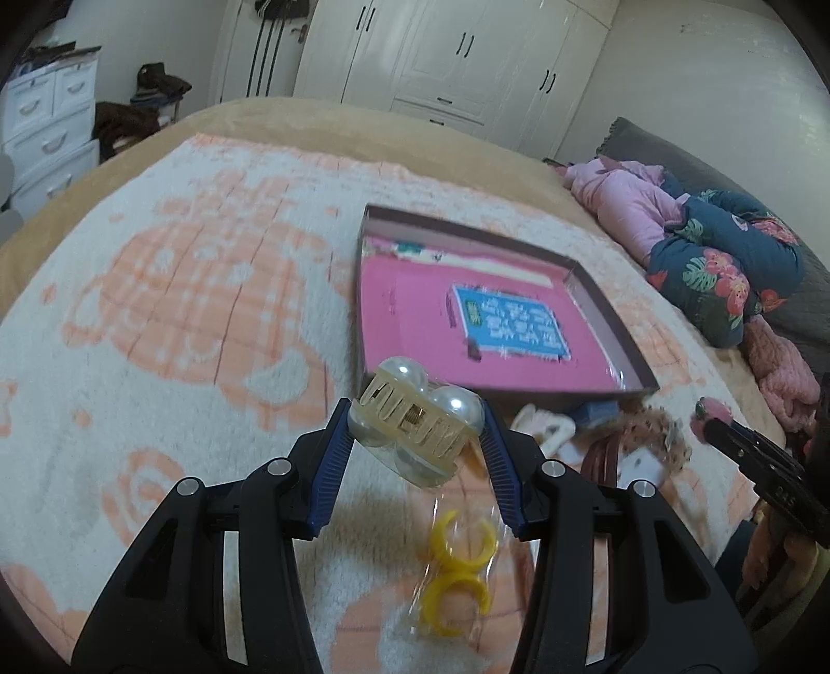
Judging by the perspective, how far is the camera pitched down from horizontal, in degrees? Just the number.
43
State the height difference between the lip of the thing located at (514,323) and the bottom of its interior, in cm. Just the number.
3.0
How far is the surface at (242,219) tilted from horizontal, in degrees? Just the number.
0
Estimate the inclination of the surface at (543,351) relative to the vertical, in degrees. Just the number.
85
